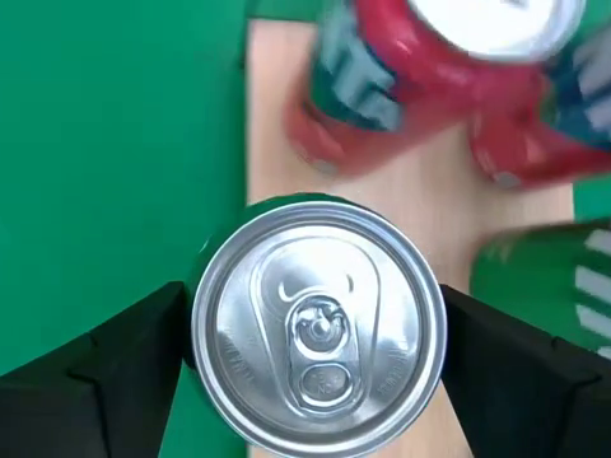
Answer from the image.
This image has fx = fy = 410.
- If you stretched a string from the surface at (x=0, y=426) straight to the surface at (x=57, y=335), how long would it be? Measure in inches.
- 8.4 in
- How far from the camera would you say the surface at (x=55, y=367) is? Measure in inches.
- 2.3 in
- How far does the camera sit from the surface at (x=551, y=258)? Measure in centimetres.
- 18.2 cm
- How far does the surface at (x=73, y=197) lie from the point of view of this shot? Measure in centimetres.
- 22.8 cm
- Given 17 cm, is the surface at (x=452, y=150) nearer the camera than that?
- No
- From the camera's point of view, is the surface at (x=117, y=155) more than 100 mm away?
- Yes
